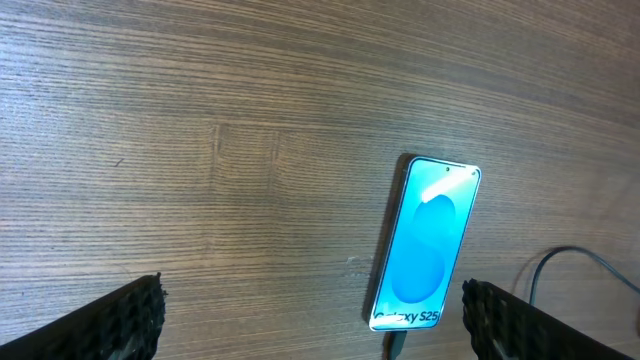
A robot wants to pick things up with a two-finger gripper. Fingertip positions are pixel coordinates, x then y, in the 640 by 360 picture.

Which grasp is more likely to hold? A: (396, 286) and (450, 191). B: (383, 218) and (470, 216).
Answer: B

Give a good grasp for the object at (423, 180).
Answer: [[374, 244], [462, 249]]

